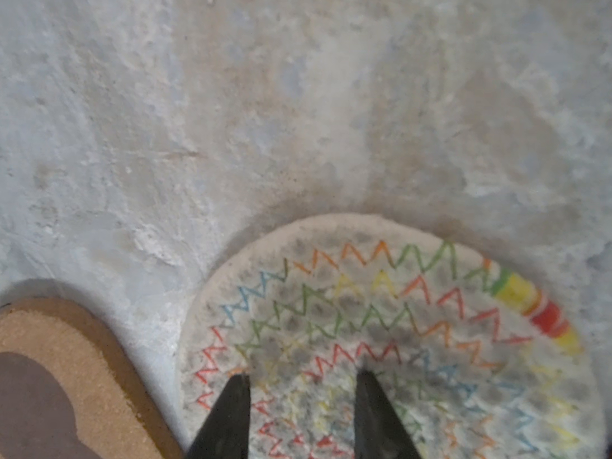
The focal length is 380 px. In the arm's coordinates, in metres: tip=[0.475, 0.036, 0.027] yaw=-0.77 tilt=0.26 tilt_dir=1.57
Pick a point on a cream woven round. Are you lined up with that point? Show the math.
Cream woven round: at (392, 342)
Spot straight below the gripper: (301, 378)
Offset right in the picture ≈ 0.022 m
Offset up in the picture ≈ 0.013 m
Picture right, in the arm's axes = (cos(yaw), sin(yaw)) = (cos(-0.77), sin(-0.77)) = (0.718, -0.696)
Picture up, in the arm's axes = (-sin(yaw), cos(yaw)) = (0.696, 0.718)
Move = offset right × picture right + offset up × picture up = 0.022 × (0.718, -0.696) + 0.013 × (0.696, 0.718) = (0.025, -0.006) m
New position = tip + move = (0.475, 0.036) + (0.025, -0.006) = (0.500, 0.030) m
Length of the move = √(0.025² + (-0.006)²) = 0.026 m
Lined up (within 0.02 m)? 0.026 ≥ 0.02, so no
